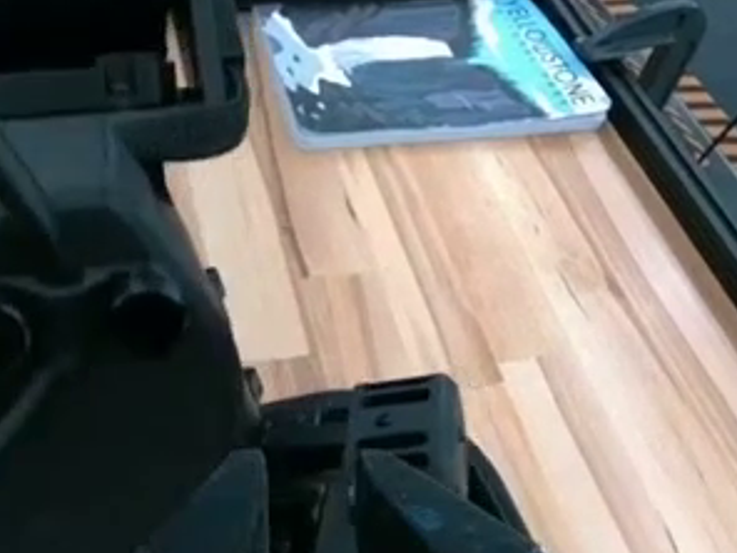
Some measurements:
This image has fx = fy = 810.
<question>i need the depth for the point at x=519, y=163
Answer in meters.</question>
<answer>It's about 0.548m away.</answer>
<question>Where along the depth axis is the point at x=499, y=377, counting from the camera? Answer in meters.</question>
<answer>0.431m or so.</answer>
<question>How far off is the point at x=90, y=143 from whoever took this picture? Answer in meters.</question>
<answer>Estimated at 0.150m.</answer>
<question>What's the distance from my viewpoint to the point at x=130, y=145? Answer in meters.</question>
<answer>Around 0.174m.</answer>
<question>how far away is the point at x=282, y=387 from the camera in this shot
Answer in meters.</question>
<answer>It's roughly 0.401m from the lens.</answer>
